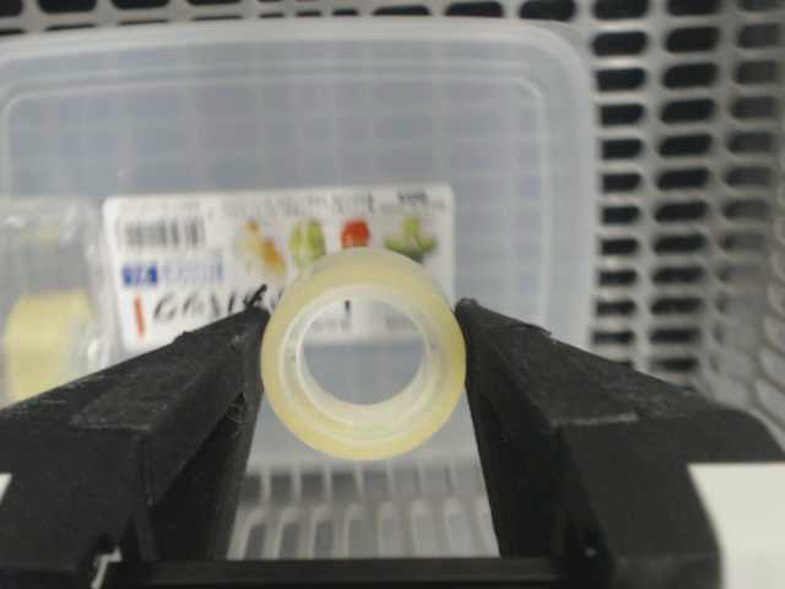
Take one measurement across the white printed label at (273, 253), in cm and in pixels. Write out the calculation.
Real size ≈ 11.4 cm
Edges: (113, 276), (453, 228)
Size in pixels = √((453 - 113)² + (276 - 228)²) = 343 px
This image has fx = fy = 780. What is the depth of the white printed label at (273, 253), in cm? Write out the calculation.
Distance = focal length · real size / size in pixels = 780 · 11.4 / 343 = 25.9 cm
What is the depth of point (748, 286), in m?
0.336
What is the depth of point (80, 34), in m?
0.238
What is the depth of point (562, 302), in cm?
26.4
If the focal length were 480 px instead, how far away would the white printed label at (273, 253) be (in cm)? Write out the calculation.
Distance = focal length · real size / size in pixels = 480 · 11.4 / 343 = 16.0 cm
